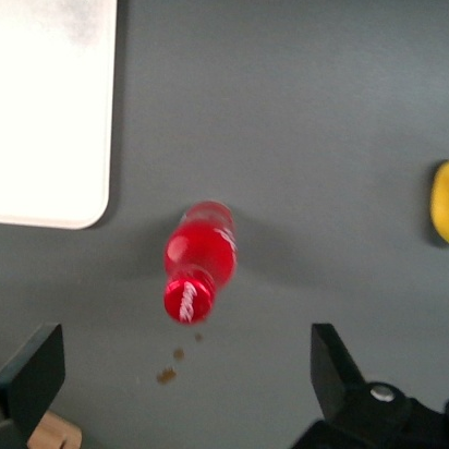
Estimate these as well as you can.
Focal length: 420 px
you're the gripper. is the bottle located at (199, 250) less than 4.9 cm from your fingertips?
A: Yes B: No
B
